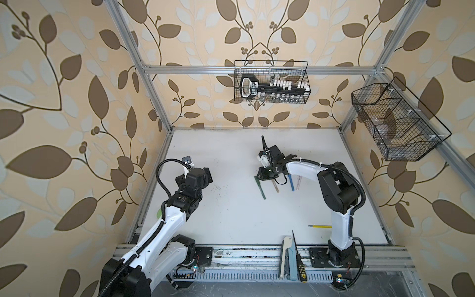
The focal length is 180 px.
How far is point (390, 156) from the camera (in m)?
0.673
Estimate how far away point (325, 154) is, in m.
1.092
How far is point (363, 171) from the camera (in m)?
1.069
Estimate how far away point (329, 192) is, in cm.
52.7
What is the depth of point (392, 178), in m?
0.857
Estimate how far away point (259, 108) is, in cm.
113.7
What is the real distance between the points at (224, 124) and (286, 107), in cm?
42.1
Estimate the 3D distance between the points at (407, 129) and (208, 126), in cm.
104.0
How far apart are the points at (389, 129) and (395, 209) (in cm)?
36.7
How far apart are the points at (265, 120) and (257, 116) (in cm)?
6.2
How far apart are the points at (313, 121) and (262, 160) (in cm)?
52.8
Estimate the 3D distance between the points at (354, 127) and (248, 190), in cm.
78.9
